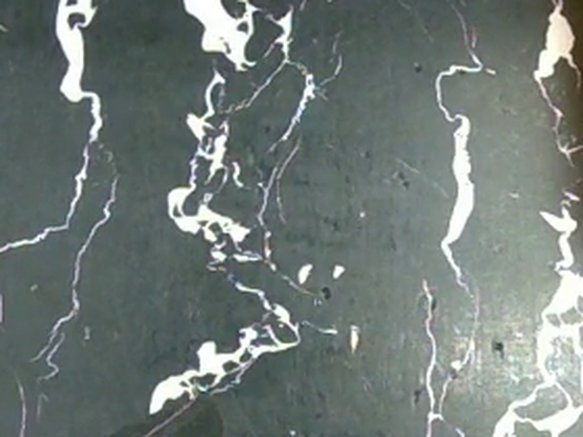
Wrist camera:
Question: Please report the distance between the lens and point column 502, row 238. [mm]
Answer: 320 mm.

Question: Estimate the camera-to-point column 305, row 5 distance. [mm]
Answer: 355 mm.

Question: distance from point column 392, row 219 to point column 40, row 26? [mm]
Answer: 148 mm.

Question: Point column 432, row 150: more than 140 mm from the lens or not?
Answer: Yes.

